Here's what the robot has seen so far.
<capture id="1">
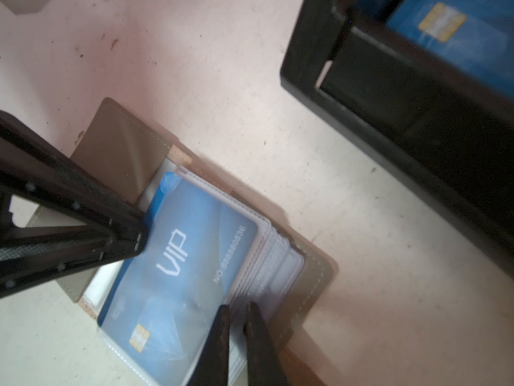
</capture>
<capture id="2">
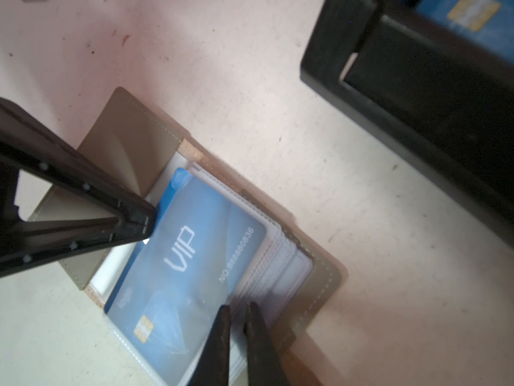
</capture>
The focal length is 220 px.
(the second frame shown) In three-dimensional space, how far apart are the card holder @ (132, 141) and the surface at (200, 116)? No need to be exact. 5 cm
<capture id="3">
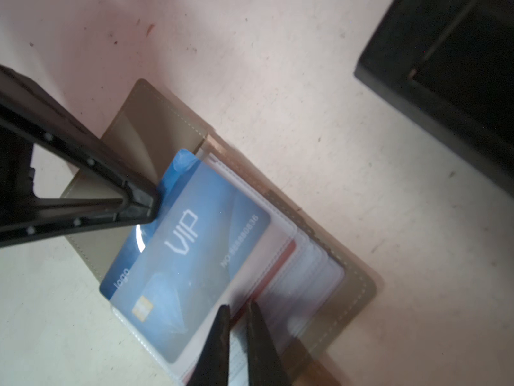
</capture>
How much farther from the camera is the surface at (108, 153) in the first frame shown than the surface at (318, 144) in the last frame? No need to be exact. 3 cm
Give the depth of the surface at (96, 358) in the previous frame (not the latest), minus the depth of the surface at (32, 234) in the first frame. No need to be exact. 3 cm
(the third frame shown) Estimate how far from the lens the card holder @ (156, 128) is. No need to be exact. 12 cm
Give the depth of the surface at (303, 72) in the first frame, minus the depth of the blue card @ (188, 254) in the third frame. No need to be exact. -3 cm
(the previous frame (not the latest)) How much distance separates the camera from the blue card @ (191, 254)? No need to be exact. 10 cm
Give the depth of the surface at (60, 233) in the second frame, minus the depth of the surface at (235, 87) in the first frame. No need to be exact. -3 cm
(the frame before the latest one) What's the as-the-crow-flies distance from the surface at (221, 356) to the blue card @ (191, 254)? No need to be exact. 4 cm
